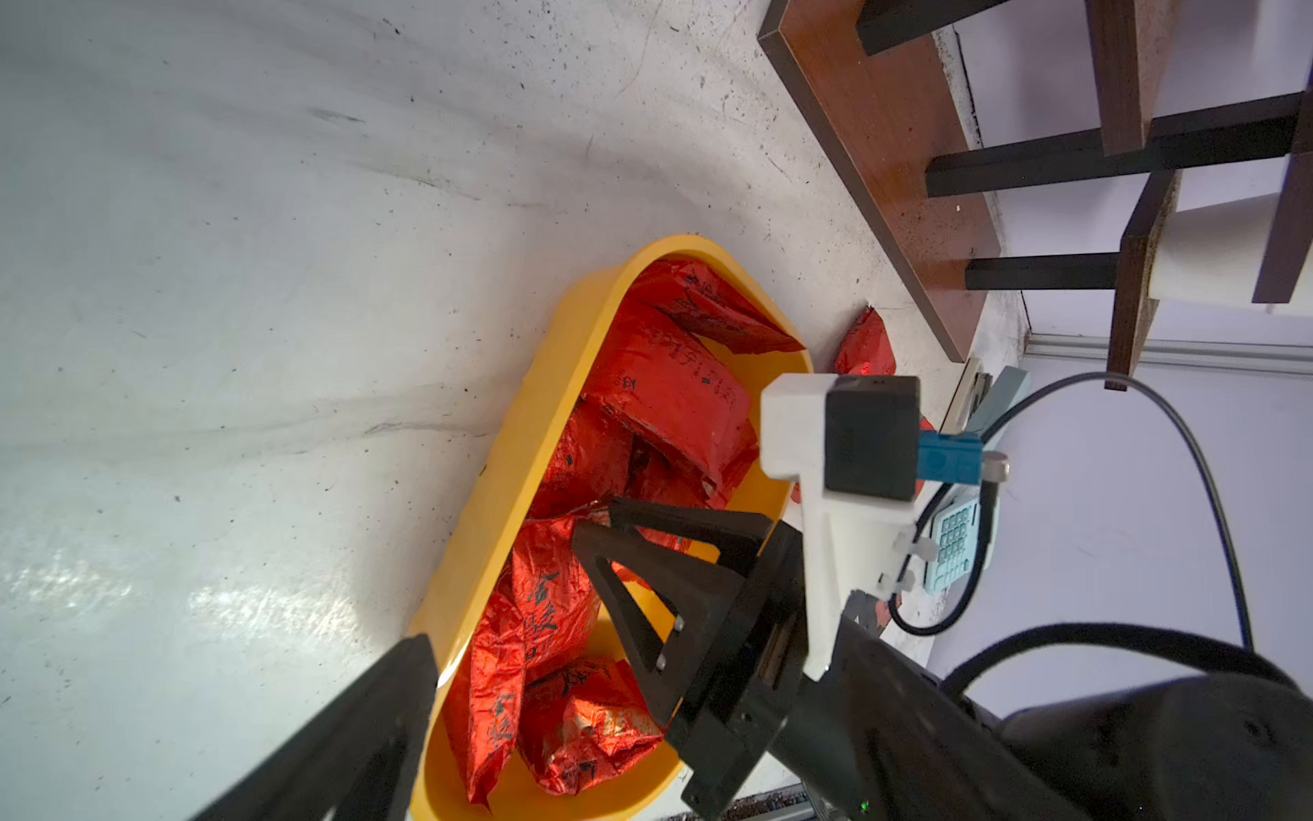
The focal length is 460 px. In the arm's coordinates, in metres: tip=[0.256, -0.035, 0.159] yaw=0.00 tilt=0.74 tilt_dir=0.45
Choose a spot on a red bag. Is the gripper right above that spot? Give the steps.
Red bag: pixel (590, 731)
Where the gripper would land: (493, 531)
Offset right in the image ≈ 0.048 m
Offset up in the image ≈ -0.115 m
Image right, in the arm's axes = (cos(yaw), sin(yaw)) = (cos(0.00), sin(0.00)) = (1.000, 0.000)
Image up, in the arm's axes = (-sin(yaw), cos(yaw)) = (0.000, 1.000)
Move = offset right × image right + offset up × image up = 0.048 × (1.000, 0.000) + (-0.115) × (0.000, 1.000) = (0.048, -0.115) m
New position = tip + move = (0.256, -0.035) + (0.048, -0.115) = (0.304, -0.150) m
Distance to move = √(0.048² + (-0.115)²) = 0.125 m
Lined up (within 0.02 m)? 0.125 ≥ 0.02, so no
